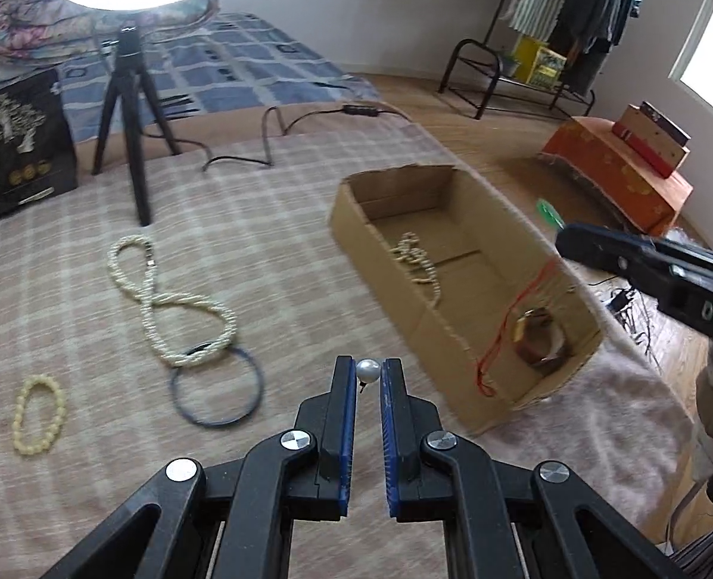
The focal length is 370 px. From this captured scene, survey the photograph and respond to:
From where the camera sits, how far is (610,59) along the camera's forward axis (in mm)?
1997

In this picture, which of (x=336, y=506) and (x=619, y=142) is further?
(x=619, y=142)

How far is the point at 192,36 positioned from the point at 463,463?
3.904ft

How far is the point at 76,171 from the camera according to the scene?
0.336 m

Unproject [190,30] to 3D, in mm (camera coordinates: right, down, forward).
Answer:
(-493, -749, 793)

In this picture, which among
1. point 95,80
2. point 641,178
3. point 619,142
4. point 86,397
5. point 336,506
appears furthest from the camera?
point 619,142

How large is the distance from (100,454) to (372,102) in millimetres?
693

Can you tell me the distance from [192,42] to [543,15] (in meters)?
1.872

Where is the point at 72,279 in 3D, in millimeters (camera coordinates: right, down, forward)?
(-262, -6, 265)

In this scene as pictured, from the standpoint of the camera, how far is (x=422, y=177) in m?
0.399

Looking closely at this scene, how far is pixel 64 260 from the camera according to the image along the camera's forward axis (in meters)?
0.273

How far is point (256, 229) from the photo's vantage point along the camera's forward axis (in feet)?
1.185

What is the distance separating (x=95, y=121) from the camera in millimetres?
447

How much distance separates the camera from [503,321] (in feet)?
1.151

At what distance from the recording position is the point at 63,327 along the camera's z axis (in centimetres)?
23.5

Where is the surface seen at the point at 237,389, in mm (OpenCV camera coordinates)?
(-87, 74, 253)

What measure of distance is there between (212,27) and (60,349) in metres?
1.185

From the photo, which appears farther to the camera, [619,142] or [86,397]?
[619,142]

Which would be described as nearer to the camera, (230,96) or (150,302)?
(150,302)

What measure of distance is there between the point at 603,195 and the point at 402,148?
1359mm

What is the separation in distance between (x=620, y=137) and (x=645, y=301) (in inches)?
37.68

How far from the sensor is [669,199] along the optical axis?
3.729ft

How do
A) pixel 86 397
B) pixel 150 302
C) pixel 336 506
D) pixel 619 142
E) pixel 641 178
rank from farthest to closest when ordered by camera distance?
pixel 619 142 > pixel 641 178 > pixel 150 302 > pixel 86 397 > pixel 336 506
